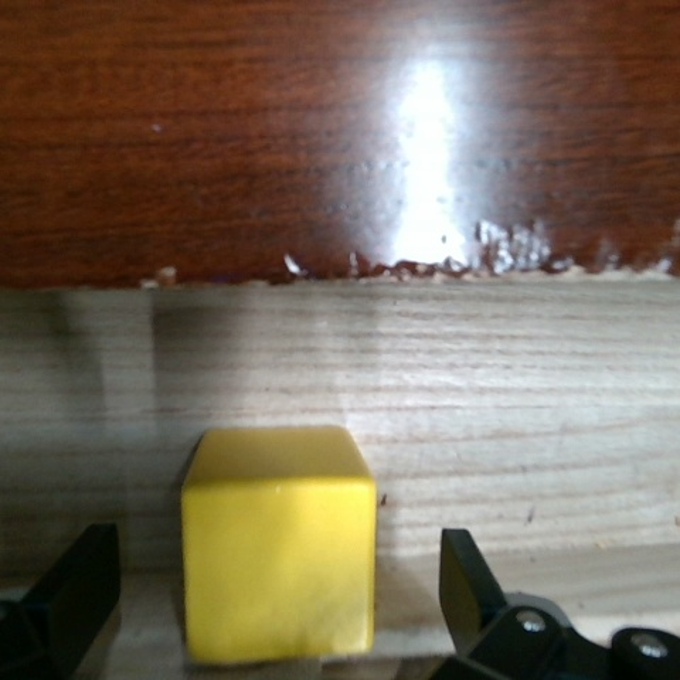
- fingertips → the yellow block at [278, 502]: 32 millimetres
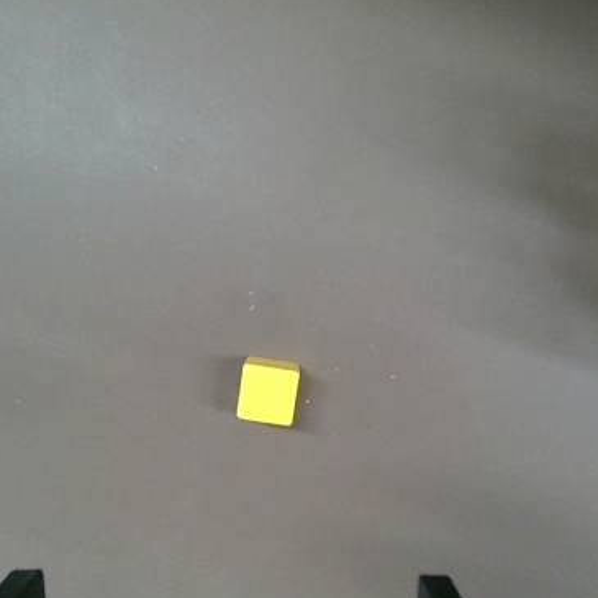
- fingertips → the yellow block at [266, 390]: 393 millimetres
